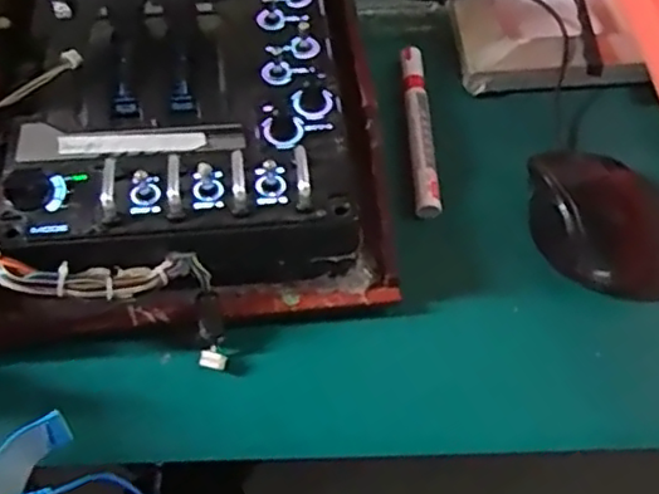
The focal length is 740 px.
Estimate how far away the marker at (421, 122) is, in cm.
48.3
